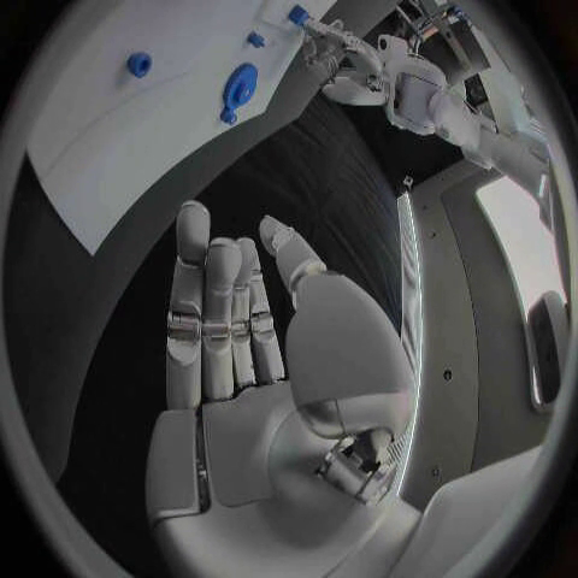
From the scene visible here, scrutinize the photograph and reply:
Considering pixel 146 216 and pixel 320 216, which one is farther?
pixel 320 216

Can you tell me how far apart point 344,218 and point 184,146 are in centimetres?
134.5

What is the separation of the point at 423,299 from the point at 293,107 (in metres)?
2.205

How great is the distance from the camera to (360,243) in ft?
4.496

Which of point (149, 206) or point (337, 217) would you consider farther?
point (337, 217)

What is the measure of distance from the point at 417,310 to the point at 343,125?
7.393 ft

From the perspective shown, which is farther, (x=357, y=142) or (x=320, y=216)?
(x=357, y=142)

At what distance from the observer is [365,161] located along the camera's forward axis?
1.938 meters

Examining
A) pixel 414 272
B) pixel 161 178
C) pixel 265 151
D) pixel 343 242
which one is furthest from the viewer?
pixel 414 272

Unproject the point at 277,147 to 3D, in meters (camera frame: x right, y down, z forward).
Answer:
(-0.048, -0.799, 0.981)

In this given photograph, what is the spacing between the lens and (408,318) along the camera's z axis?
1.686 meters

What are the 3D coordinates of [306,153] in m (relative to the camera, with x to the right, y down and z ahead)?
(0.180, -0.890, 1.152)

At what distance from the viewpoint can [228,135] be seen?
0.845 ft

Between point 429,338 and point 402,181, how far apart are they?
7.933ft

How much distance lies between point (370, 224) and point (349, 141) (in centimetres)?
106.8

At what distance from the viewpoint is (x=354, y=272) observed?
123.6 cm

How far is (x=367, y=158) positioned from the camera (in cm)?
204.7

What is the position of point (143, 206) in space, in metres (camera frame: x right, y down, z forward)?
(-0.203, -0.096, 0.170)

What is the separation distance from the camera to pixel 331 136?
1.487 metres

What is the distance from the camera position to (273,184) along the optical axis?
2.992ft

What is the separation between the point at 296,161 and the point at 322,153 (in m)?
0.421

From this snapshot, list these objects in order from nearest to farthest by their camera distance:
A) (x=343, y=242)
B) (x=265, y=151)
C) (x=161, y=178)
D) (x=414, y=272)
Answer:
(x=161, y=178)
(x=265, y=151)
(x=343, y=242)
(x=414, y=272)

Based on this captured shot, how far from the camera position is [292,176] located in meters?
1.014
